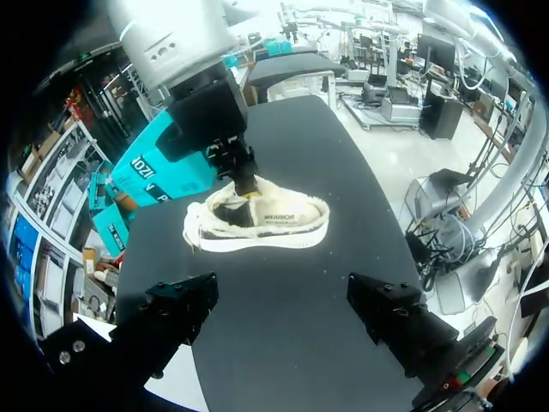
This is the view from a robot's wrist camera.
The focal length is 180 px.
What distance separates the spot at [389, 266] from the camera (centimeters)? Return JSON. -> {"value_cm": 24.7}
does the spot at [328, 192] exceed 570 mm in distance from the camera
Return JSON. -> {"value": false}
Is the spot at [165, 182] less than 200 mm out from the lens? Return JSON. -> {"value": false}
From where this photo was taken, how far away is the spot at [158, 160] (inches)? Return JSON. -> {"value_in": 12.1}
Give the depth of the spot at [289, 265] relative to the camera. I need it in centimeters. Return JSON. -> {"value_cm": 28.1}
